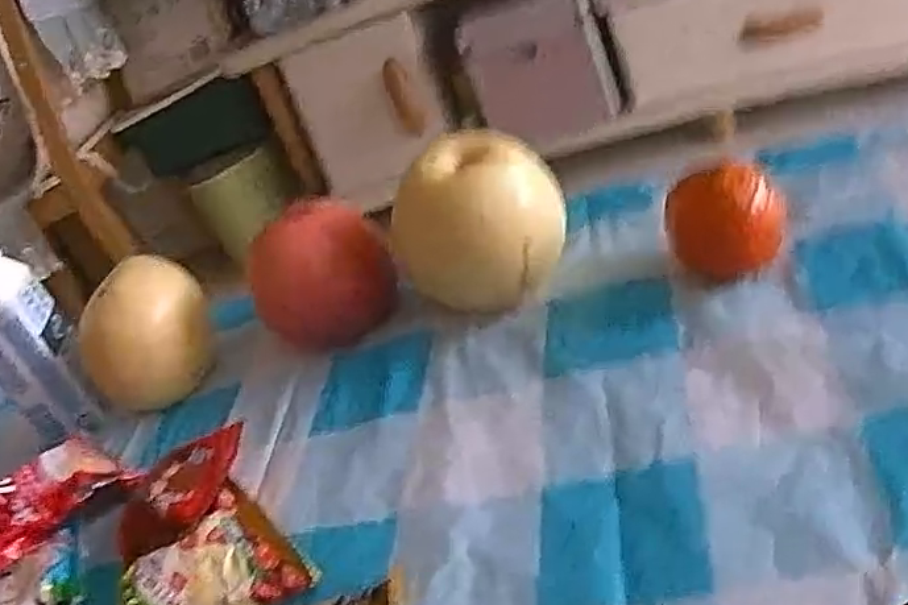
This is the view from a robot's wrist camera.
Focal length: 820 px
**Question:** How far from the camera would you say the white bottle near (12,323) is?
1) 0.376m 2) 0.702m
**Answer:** 1)

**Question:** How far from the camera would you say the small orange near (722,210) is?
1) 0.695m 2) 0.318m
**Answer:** 2)

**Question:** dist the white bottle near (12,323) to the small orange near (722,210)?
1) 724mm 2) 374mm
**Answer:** 2)

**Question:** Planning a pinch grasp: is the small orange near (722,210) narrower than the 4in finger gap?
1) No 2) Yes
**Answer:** 2)

